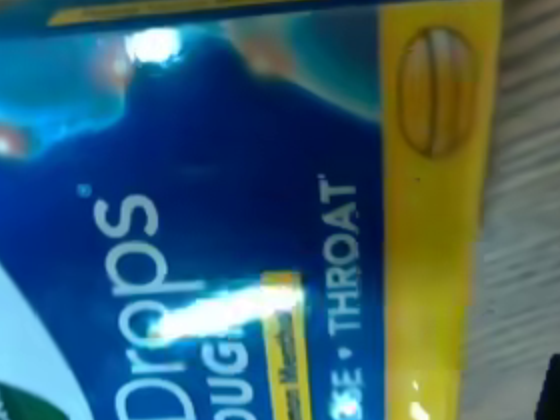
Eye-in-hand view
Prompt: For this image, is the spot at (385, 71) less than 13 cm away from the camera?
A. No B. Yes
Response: B

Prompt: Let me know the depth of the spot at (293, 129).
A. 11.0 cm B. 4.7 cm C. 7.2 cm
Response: C

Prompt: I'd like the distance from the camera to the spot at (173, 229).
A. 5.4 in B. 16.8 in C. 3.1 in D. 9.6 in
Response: C

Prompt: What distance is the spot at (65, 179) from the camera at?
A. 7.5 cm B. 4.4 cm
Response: A

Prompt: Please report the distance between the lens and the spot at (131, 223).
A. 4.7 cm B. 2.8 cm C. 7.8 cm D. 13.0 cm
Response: C

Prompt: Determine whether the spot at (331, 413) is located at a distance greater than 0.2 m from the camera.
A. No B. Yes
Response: A

